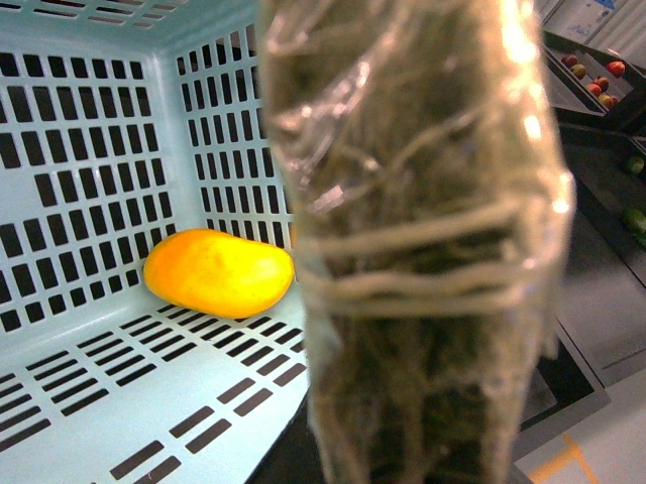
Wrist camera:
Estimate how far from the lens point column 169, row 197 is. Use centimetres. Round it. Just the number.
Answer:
32
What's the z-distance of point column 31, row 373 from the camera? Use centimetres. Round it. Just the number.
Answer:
24
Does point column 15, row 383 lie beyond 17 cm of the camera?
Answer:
yes
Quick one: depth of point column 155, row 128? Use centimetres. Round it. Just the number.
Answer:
31
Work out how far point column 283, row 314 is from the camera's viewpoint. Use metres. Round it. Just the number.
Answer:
0.28
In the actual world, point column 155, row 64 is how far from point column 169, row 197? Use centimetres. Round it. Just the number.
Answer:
10
